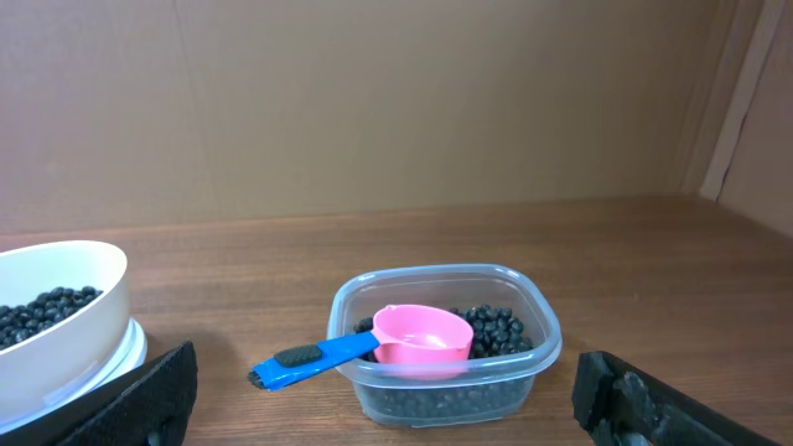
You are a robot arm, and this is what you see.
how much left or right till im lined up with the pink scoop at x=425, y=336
2.5 centimetres right

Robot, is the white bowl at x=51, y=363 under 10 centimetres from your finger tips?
no

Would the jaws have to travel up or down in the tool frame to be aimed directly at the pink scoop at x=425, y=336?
down

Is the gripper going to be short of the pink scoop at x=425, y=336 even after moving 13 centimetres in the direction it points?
yes

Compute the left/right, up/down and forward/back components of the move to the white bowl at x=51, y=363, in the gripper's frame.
21.9 centimetres left, then 11.7 centimetres down, then 12.1 centimetres forward

